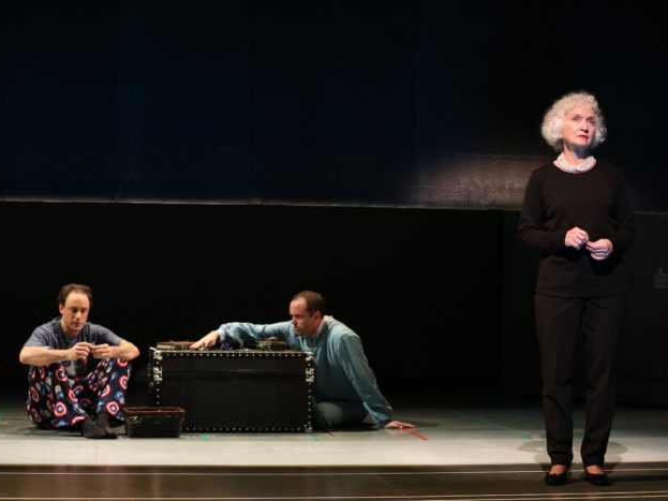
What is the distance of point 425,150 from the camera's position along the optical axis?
23.1ft

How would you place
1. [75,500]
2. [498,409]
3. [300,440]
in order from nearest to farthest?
[75,500]
[300,440]
[498,409]

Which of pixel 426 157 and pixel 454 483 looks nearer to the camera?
pixel 454 483

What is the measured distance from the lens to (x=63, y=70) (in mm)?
6856

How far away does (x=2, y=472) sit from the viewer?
4798mm

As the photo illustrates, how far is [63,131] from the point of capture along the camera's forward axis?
681 cm

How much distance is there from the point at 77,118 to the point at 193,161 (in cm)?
71

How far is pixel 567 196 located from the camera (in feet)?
15.4

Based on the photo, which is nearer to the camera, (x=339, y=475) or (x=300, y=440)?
(x=339, y=475)

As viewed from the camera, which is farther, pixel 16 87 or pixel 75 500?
pixel 16 87

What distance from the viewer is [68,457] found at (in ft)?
17.5

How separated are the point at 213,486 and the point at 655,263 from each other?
17.0 ft

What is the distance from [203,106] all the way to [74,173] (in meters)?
0.84

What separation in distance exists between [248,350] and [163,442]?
32.0 inches

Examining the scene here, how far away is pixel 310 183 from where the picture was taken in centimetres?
689

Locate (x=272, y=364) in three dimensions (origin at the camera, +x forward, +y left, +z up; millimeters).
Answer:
(6516, 338, -629)

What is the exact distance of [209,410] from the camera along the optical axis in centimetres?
650

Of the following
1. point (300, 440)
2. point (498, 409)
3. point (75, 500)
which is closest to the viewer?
point (75, 500)

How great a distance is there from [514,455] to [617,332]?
117 cm

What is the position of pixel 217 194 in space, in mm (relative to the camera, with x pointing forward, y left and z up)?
(6876, 682, 325)

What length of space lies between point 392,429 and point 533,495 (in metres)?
2.35

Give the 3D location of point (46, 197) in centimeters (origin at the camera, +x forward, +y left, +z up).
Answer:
(677, 165, 30)

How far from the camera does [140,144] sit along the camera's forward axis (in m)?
6.83
